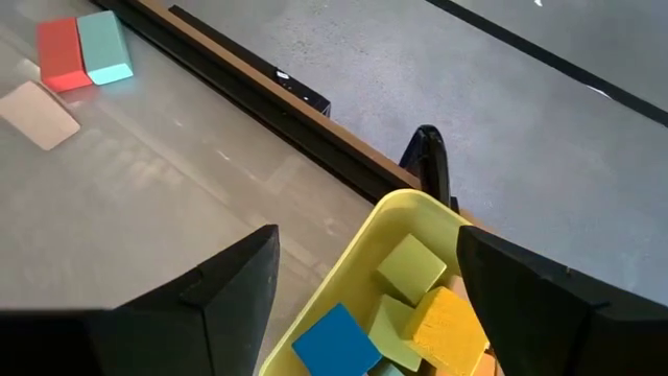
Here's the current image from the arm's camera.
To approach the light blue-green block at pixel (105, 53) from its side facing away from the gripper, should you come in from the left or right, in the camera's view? Left.
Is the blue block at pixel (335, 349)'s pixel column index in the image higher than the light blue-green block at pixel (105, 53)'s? Yes.
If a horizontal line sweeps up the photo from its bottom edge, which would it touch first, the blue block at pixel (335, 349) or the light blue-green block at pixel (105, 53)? The blue block.
